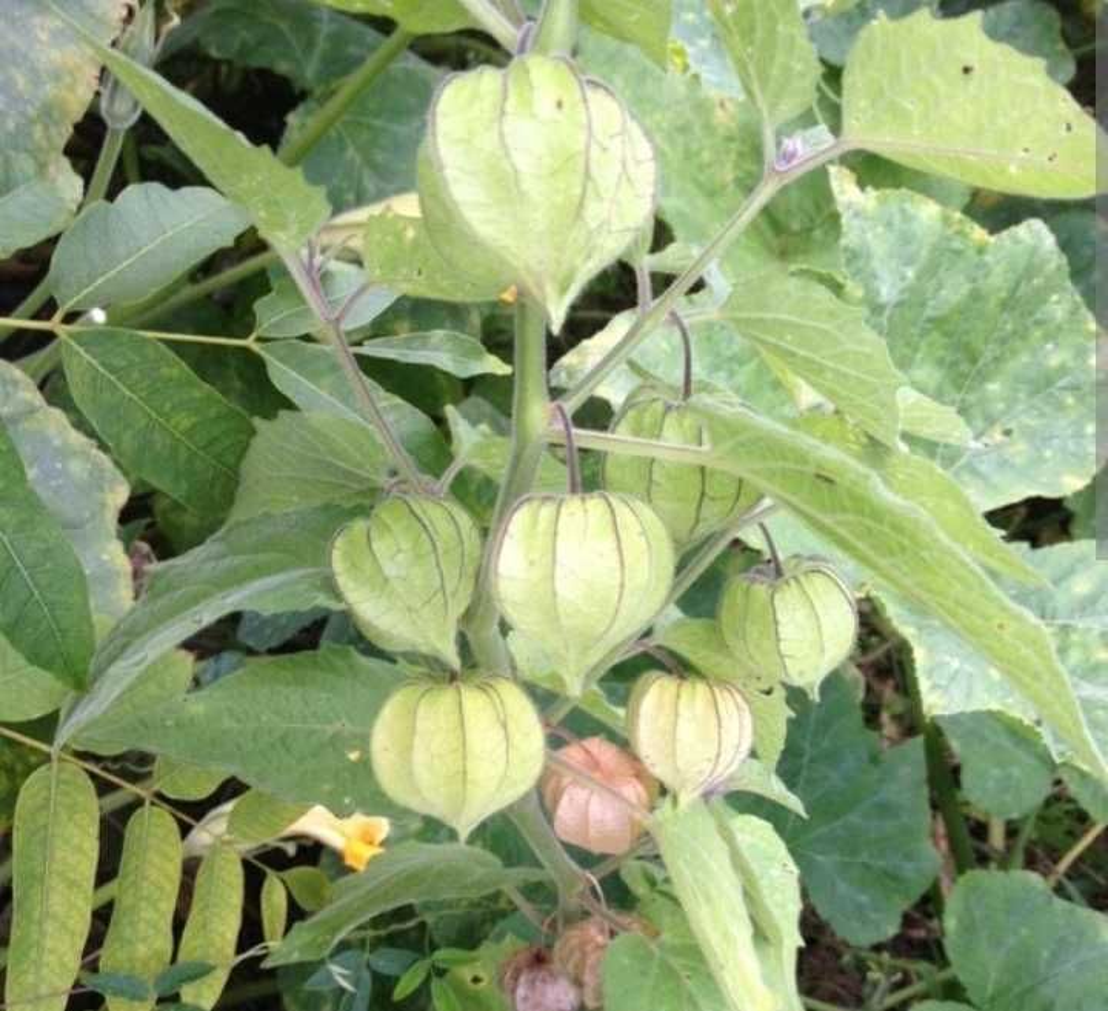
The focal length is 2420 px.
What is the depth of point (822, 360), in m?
0.49
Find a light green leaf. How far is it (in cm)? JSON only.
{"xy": [902, 556], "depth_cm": 43.3}
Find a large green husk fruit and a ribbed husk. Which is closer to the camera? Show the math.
Large green husk fruit: at (533, 177), depth ~ 42.1 cm
Ribbed husk: at (582, 576), depth ~ 46.5 cm
Depths: 42.1 < 46.5
Closer: large green husk fruit
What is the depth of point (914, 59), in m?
0.47
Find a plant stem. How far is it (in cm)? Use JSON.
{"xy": [516, 474], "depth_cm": 50.1}
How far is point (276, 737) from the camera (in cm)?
57.4
